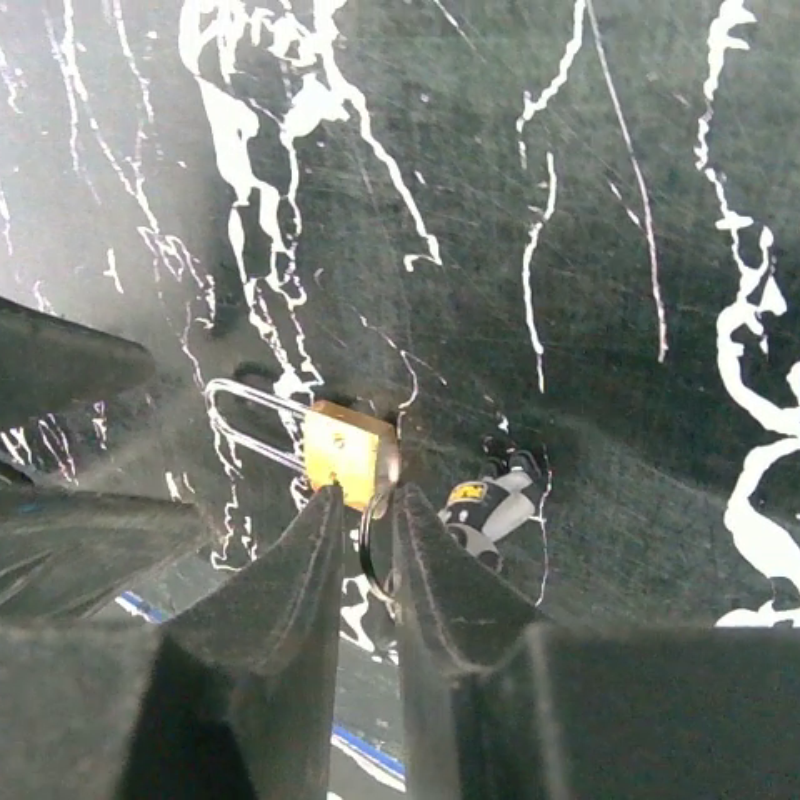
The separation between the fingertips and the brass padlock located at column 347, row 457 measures 2 in.
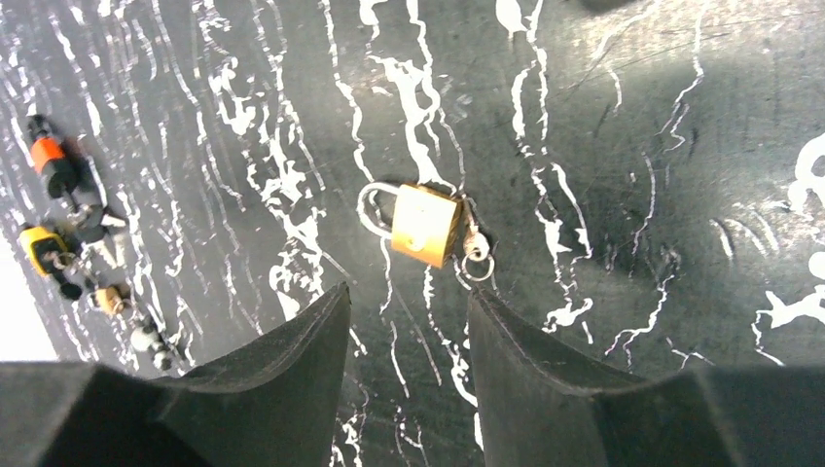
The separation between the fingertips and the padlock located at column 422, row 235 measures 3 in.
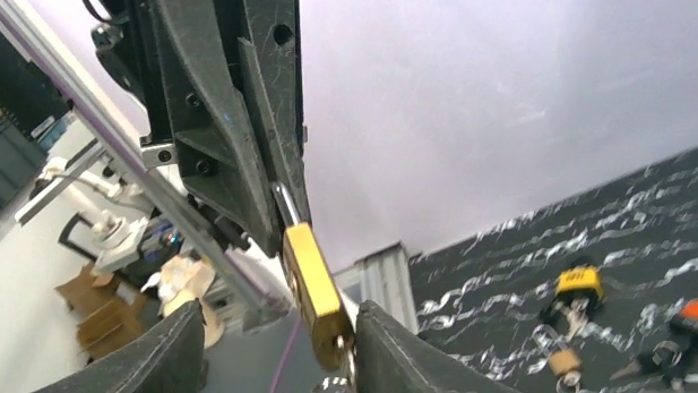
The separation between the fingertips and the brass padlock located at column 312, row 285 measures 1 in.
